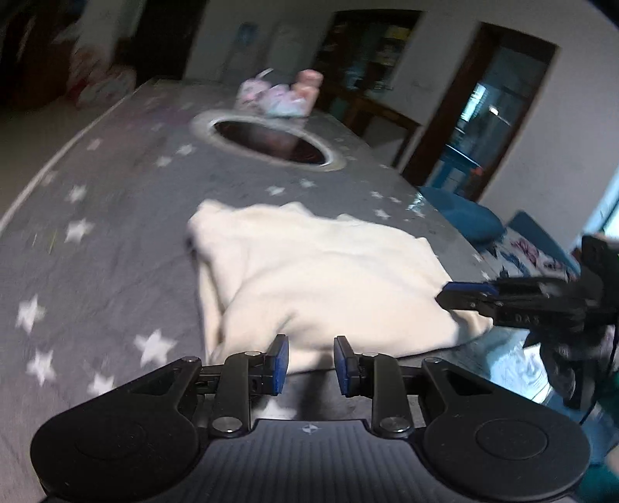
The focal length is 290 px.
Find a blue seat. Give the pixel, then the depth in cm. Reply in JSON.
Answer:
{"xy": [464, 217], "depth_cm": 129.2}

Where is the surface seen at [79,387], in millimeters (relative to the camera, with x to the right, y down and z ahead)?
(-126, 63, 109)

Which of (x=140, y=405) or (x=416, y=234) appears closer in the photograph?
(x=140, y=405)

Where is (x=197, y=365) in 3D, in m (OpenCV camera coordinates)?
(-0.040, 0.033, 0.091)

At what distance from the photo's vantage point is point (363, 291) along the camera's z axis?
218mm

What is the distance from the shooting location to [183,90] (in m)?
0.654

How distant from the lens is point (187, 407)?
0.232 ft

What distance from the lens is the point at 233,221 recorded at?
221mm

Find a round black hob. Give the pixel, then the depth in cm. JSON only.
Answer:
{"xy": [271, 143], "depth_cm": 50.4}

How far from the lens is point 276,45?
3281 mm

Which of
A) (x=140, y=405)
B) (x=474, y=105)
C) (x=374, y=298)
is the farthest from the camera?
(x=474, y=105)

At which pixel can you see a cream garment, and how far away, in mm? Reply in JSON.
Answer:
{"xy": [329, 271], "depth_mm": 217}

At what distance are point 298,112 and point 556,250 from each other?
1.615 meters

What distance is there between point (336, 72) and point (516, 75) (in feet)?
9.058

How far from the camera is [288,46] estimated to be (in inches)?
131.98

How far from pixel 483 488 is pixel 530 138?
225.5 centimetres

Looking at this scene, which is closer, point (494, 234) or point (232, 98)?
point (232, 98)

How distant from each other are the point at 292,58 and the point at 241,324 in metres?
4.724

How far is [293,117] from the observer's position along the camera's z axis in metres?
0.752

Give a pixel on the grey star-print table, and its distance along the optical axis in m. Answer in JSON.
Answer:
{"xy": [116, 213], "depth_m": 0.212}

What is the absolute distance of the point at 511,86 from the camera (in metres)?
2.655
